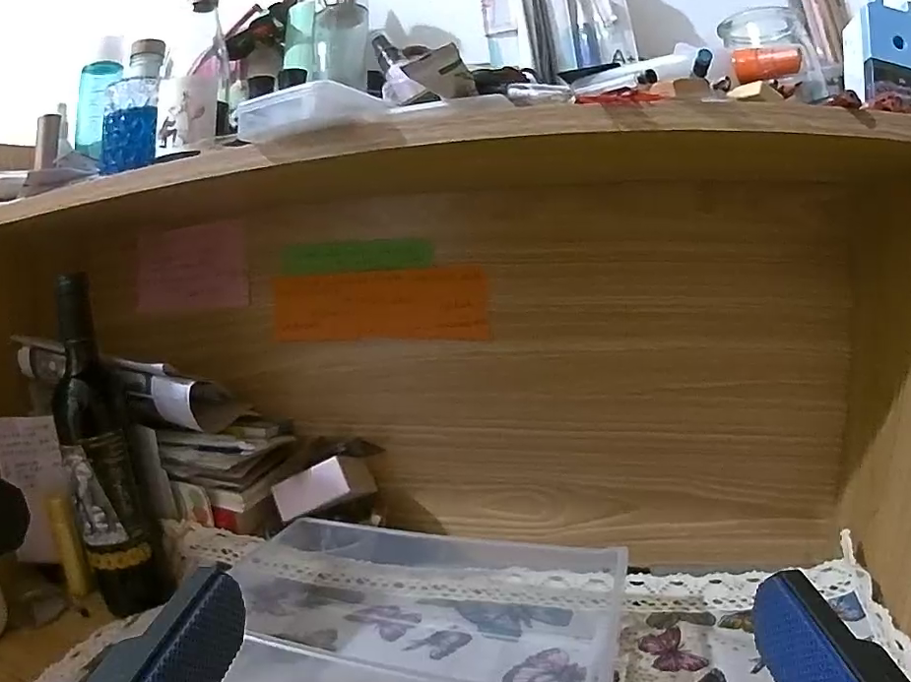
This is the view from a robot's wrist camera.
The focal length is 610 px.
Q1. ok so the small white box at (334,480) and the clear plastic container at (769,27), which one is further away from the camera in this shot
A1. small white box

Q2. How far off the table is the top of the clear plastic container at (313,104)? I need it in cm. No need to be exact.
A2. 36

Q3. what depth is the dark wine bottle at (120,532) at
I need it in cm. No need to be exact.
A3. 42

